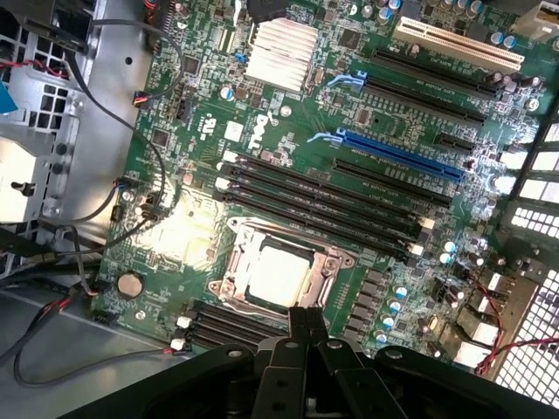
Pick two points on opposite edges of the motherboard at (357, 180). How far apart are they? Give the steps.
True span ≈ 26.8 cm
Endpoints: (151, 141), (503, 209)
Span in the image = √((503 − 151)² + (209 − 141)²) = 359 px
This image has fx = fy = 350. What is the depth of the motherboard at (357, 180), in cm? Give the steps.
Distance = focal length × true span / span in the image = 350 × 26.8 / 359 = 26.1 cm
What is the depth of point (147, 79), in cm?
25.5
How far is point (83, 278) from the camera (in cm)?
25.3
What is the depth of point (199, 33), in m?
0.246
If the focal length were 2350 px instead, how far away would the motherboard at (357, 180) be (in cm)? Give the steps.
Distance = focal length × true span / span in the image = 2350 × 26.8 / 359 = 175.4 cm
